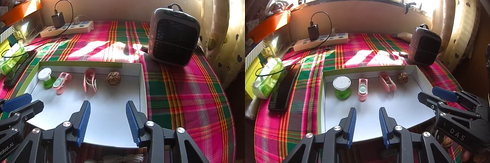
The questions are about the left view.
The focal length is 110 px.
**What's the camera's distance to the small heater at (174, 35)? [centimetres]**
17.4 cm

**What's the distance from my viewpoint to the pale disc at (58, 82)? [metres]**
0.190 m

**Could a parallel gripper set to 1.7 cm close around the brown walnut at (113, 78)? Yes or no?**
no

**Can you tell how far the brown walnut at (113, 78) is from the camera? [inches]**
7.2 in

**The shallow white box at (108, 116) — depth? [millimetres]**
164 mm

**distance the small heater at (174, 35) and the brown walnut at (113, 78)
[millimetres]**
153 mm

